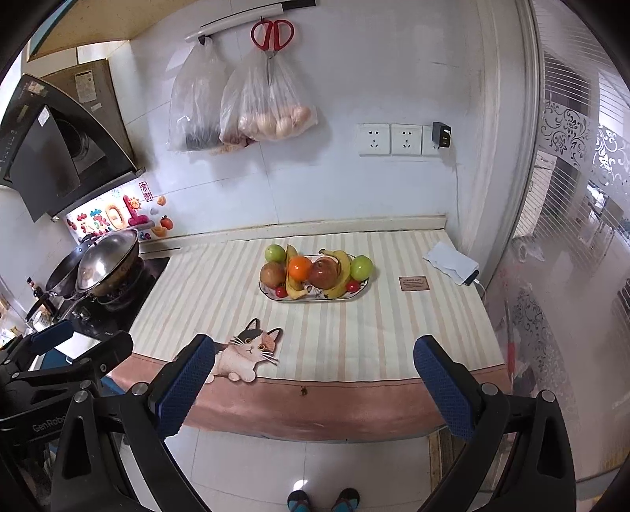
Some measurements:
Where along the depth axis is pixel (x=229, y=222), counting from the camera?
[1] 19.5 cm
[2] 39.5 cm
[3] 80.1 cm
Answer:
3
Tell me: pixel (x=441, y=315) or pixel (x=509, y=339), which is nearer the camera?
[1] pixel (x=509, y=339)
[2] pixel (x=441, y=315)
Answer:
2
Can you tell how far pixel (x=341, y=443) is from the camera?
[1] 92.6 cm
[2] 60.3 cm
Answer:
1
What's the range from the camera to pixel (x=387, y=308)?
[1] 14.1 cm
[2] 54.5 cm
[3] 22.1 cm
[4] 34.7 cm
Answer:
2
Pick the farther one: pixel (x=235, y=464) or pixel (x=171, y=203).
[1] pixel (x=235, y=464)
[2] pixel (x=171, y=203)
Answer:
1
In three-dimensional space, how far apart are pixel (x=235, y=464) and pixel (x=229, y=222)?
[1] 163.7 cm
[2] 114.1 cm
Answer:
2
